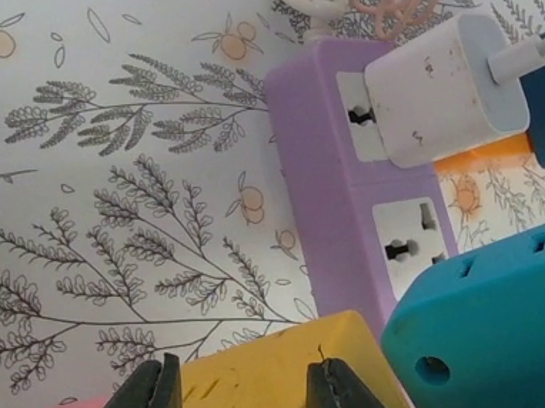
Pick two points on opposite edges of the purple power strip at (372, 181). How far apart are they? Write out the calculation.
Physical span ≈ 5.5 cm
Endpoints: (292, 202), (432, 167)
Span in the image = √((432 - 292)² + (202 - 167)²) = 144 px
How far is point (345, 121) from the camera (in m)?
0.218
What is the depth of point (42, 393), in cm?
16.7
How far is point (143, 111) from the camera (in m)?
0.209
